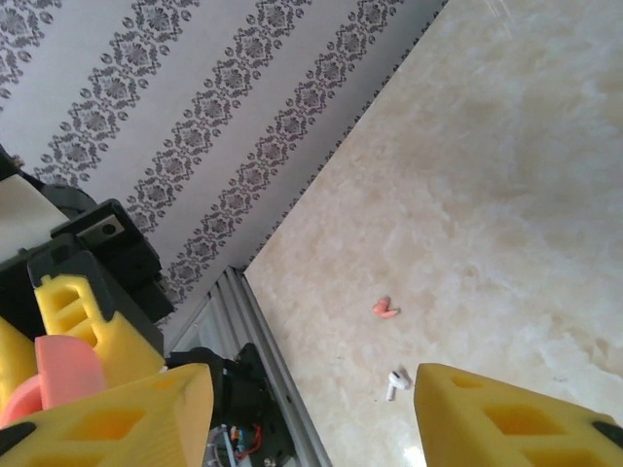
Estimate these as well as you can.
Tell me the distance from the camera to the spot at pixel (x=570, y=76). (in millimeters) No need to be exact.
418 millimeters
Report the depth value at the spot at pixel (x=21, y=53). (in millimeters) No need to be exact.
510 millimeters
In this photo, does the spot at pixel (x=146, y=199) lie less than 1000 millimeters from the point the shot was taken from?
Yes
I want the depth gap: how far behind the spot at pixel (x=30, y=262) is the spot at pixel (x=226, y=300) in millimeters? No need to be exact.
585 millimeters
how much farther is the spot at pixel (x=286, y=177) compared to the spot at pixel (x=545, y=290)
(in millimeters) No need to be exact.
408 millimeters
